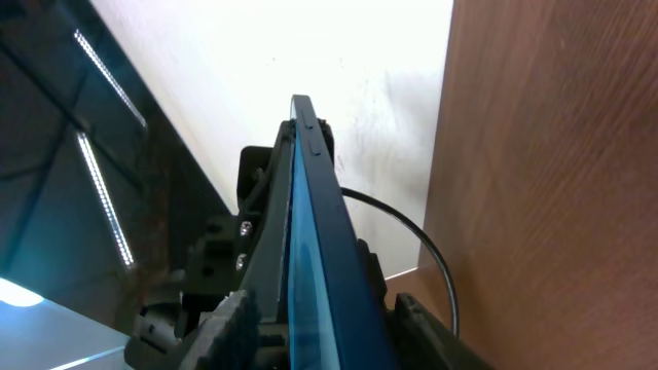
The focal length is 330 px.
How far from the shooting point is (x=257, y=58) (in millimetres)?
398

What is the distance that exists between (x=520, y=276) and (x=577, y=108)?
0.851 feet

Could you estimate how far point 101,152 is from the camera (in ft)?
6.90

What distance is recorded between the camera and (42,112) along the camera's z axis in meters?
1.86

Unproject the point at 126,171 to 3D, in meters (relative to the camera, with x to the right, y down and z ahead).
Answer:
(-1.335, -0.086, 2.224)

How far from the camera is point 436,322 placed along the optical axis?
0.07 m

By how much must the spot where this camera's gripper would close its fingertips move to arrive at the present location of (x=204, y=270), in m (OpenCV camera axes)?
(-0.064, 0.011, 0.080)

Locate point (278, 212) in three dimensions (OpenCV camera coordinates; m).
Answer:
(-0.019, 0.011, 0.132)

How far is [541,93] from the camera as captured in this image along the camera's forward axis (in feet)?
1.04

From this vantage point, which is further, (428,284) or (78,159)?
(78,159)

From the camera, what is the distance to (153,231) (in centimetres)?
222.7

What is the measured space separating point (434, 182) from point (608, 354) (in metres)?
0.37

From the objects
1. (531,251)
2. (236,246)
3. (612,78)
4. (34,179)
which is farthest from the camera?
(34,179)

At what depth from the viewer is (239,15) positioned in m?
0.36

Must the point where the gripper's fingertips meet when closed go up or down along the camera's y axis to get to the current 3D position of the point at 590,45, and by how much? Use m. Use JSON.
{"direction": "up", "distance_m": 0.141}

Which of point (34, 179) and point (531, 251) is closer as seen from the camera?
point (531, 251)

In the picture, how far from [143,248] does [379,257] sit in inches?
71.34

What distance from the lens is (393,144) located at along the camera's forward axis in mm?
575

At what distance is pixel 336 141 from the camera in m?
0.54

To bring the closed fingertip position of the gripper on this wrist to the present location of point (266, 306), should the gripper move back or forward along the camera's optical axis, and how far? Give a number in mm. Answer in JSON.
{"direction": "forward", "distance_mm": 39}

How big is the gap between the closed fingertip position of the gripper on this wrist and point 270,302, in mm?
46

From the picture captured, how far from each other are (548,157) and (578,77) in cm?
8.8

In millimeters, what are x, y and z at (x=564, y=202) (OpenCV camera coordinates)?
(239, 19, 331)

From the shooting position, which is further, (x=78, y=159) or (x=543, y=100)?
(x=78, y=159)

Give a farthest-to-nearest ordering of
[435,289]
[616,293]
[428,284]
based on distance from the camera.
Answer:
[428,284]
[435,289]
[616,293]

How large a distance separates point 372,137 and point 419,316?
0.49 metres

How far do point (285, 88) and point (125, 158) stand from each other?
2235 millimetres
